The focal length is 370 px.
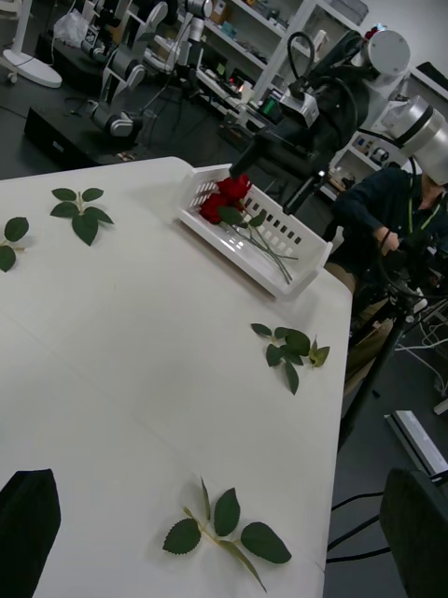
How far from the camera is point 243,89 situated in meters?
3.518

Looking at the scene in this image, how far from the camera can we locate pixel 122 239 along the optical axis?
2.293ft

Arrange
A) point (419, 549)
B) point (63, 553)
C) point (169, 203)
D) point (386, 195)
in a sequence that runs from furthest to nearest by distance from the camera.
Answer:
point (386, 195), point (169, 203), point (63, 553), point (419, 549)

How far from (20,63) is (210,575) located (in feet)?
12.479

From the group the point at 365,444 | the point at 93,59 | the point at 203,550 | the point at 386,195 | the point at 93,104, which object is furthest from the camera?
the point at 93,59

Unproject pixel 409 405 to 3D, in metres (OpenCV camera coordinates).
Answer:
(1.291, 0.737, 2.507)

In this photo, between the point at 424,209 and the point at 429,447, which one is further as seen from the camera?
the point at 429,447

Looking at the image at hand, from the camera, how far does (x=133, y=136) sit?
2.664 metres

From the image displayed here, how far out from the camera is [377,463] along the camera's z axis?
1.893m

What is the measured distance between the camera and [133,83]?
2300mm

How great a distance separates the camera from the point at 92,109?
254.4cm

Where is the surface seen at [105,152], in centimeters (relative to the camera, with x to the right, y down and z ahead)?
(-75.8, -95.0, 236.1)

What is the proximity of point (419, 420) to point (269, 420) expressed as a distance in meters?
2.352

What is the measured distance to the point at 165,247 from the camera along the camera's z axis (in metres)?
0.762

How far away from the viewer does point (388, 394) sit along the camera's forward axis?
2.466m

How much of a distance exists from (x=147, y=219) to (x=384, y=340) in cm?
95.5

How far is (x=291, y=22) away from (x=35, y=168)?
4389mm

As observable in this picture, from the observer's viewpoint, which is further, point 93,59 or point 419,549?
point 93,59

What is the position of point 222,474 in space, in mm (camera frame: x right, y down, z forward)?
(1, 217, 451)

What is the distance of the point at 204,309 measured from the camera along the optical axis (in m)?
0.679

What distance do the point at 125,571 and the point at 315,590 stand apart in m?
0.224

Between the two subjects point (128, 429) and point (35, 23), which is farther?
point (35, 23)

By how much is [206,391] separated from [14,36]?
157.64 inches
